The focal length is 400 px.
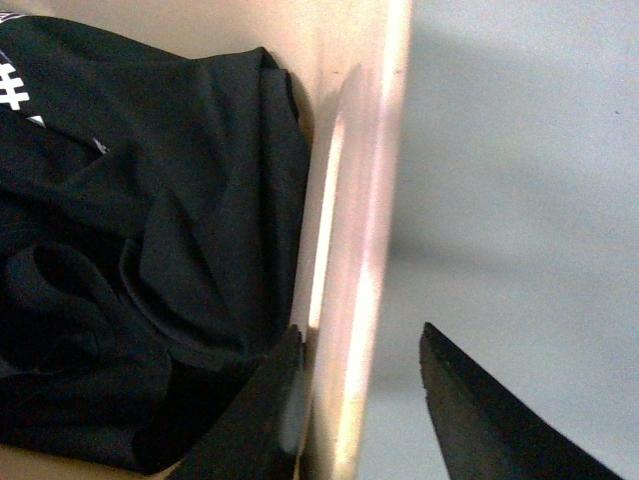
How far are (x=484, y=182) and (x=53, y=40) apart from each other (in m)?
0.27

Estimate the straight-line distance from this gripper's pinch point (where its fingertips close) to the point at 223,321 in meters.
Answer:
0.12

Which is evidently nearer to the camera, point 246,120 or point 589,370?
point 246,120

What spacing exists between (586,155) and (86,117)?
323 mm

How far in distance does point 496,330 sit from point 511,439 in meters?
0.23

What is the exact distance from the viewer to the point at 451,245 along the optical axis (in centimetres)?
27.6

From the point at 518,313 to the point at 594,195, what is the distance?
0.330ft

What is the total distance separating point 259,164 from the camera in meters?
0.20

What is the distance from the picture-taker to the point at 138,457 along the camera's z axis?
0.618 ft

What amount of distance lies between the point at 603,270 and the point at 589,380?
0.259 ft

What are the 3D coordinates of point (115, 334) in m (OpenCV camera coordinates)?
(-0.120, 0.053, 0.232)

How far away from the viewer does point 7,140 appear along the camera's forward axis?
21.4 centimetres

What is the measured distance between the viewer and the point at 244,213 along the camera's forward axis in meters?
0.19

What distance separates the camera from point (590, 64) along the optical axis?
0.28 meters

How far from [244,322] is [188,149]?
91mm

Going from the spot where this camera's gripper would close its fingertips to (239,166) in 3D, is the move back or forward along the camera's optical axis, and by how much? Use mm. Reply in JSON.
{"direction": "forward", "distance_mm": 97}

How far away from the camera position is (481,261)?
0.28 m

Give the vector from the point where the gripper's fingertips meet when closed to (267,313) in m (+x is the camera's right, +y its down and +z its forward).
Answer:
(-0.034, 0.011, 0.097)

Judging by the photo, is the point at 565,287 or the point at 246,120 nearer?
the point at 246,120

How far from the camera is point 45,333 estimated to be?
0.21 metres

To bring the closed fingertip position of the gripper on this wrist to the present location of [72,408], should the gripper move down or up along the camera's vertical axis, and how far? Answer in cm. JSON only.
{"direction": "down", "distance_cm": 6.6}

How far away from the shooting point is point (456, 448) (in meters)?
0.08

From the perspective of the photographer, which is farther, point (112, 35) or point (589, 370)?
point (589, 370)

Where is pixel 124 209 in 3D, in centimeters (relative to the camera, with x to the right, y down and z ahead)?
(-10.7, -2.0, 21.7)

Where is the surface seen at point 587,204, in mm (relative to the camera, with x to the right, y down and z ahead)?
(191, -29, 281)
